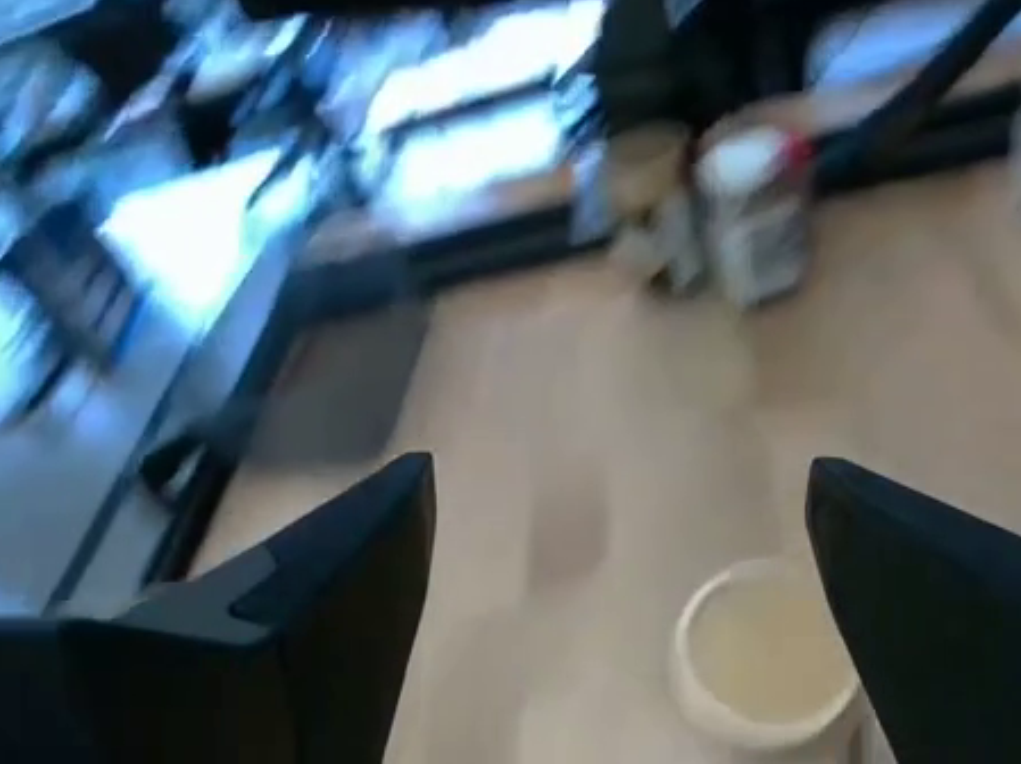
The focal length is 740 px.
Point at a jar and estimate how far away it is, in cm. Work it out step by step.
Position in the image: (753, 164)
Edges: (753, 128), (753, 303)
Size in the image = 303 − 128 = 175 px
True size ≈ 11.3 cm
Depth = focal length × true size ÷ size in the image = 740 × 11.3 ÷ 175 = 47.8 cm
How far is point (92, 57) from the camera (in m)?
2.084
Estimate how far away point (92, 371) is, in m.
2.623
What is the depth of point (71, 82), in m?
2.129
